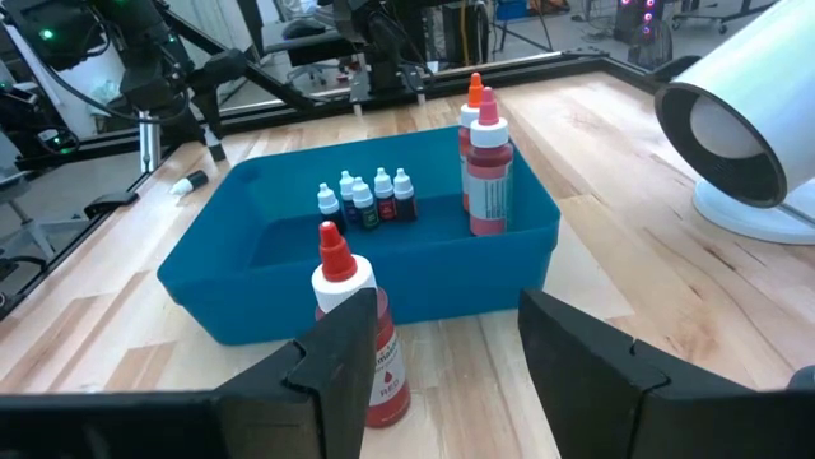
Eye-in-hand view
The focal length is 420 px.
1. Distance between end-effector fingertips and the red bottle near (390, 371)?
The fingertips are 11.1 centimeters from the red bottle near (390, 371).
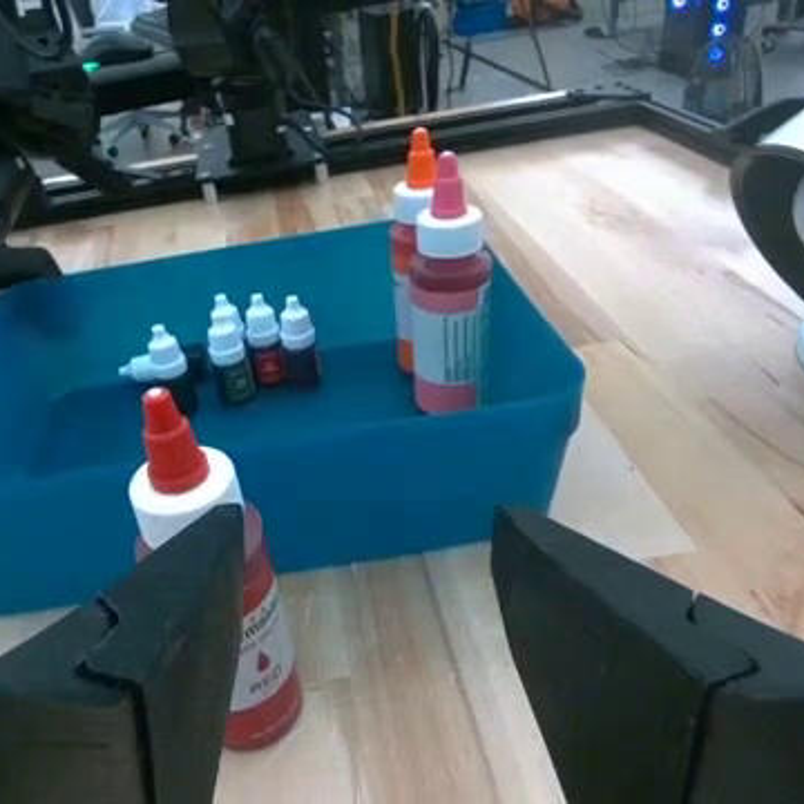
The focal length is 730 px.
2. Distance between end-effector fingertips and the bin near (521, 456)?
The fingertips are 15.6 centimeters from the bin.
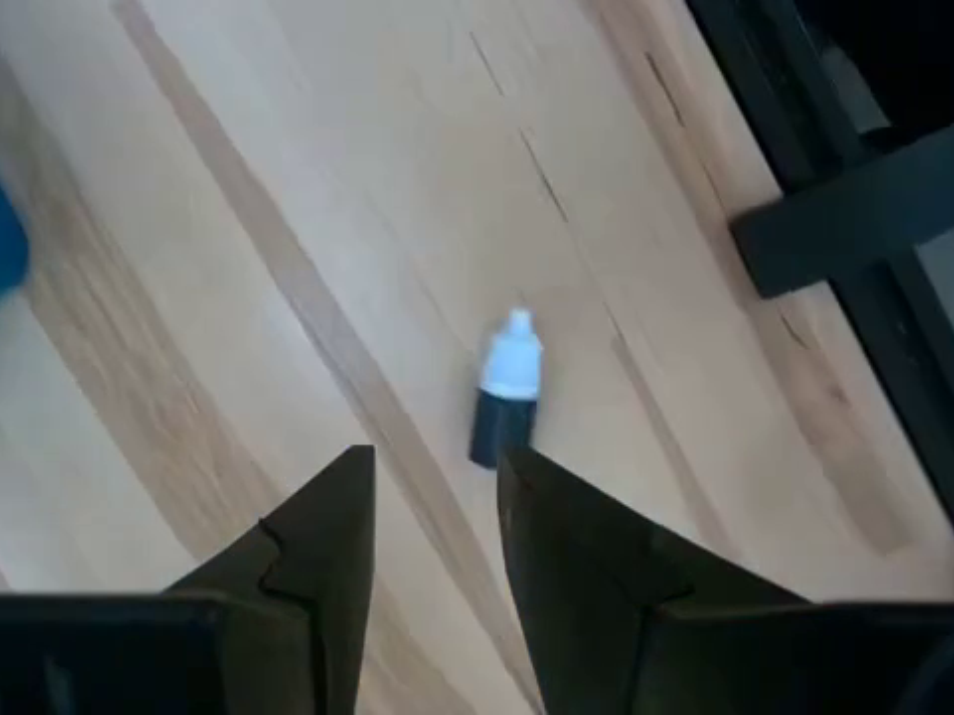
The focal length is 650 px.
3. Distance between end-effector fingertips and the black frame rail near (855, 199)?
The fingertips are 14.4 centimeters from the black frame rail near (855, 199).
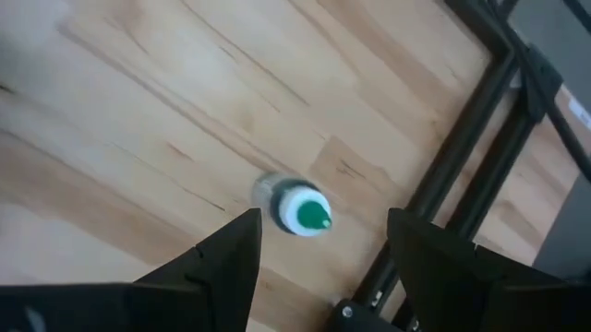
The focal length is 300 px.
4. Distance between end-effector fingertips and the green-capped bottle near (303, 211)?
The fingertips are 8.5 centimeters from the green-capped bottle near (303, 211).
